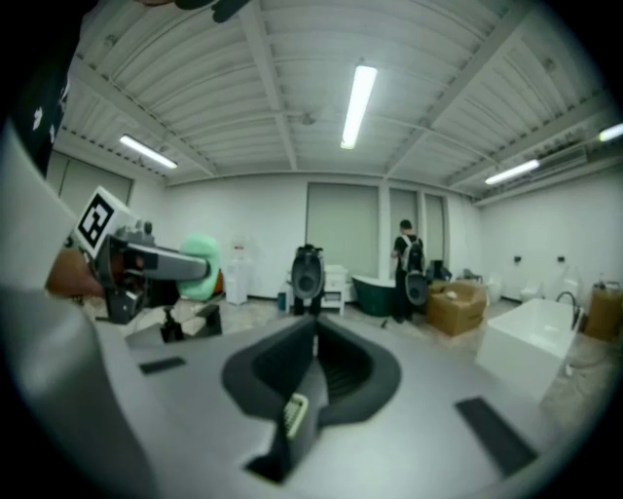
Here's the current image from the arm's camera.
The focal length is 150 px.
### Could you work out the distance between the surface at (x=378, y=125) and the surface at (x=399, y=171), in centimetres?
Around 141.5 centimetres.

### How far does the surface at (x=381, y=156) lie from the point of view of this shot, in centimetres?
Around 242.0 centimetres.

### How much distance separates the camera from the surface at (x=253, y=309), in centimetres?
Around 240.4 centimetres.

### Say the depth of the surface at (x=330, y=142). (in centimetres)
Around 218.9 centimetres.

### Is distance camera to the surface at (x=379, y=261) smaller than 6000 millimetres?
Yes.

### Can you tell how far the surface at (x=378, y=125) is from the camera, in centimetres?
Around 166.6 centimetres.

